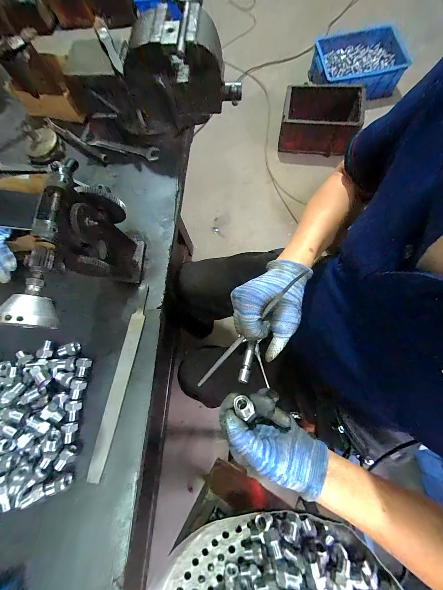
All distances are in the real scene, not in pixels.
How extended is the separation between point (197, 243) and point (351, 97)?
970 millimetres

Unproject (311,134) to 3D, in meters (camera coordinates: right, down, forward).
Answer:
(0.437, -0.784, 1.123)

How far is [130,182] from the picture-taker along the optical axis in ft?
1.579

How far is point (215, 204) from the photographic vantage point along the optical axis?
1092mm

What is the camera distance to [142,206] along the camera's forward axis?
46.5 centimetres

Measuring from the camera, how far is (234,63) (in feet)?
4.278

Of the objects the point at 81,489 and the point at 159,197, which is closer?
the point at 81,489

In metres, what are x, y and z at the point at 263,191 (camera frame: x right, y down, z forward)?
(0.209, -0.513, 1.139)

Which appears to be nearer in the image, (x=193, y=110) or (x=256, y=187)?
(x=193, y=110)

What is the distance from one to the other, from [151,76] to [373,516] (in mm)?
685

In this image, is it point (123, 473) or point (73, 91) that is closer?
point (123, 473)

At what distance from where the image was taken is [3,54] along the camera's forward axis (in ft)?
1.514

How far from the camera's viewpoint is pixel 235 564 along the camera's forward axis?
333 mm

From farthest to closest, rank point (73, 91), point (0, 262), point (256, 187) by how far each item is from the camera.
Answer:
point (256, 187), point (73, 91), point (0, 262)

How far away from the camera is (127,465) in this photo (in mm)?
340

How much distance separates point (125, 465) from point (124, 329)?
0.204 m

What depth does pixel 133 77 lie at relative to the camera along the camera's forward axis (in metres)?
0.403

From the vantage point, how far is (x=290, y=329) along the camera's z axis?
242mm

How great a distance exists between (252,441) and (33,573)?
1.269 ft

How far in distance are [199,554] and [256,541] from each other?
9.2 cm

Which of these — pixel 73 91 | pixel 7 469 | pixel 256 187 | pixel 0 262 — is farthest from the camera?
pixel 256 187

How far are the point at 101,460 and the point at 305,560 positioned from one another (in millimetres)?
311

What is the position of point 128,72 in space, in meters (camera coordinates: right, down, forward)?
(-0.159, -0.382, 0.395)
